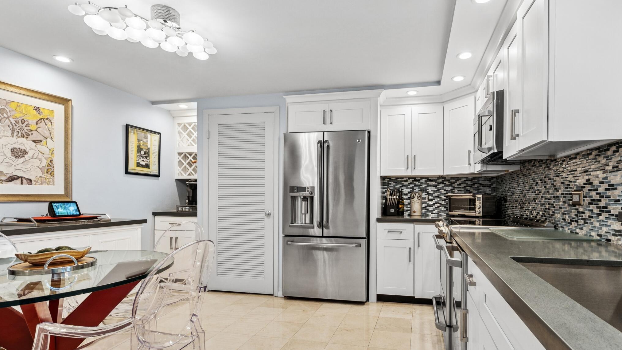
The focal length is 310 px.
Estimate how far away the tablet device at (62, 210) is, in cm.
257.5
